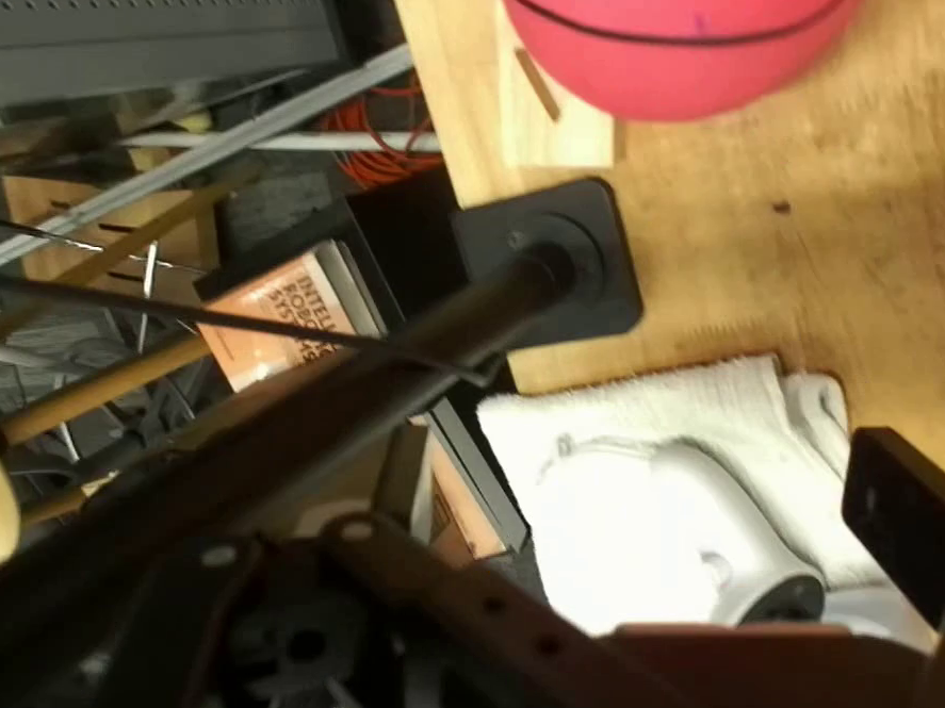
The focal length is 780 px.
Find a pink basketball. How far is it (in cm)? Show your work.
Pixel: (672, 35)
Edges: (521, 38), (837, 38)
Apparent size = 837 − 521 = 316 px
Real size ≈ 9.5 cm
Depth = focal length × real size / apparent size = 780 × 9.5 / 316 = 23.4 cm
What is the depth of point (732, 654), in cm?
9.2
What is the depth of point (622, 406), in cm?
37.2
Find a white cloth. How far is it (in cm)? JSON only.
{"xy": [762, 418], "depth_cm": 33.6}
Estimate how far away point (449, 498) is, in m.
0.956
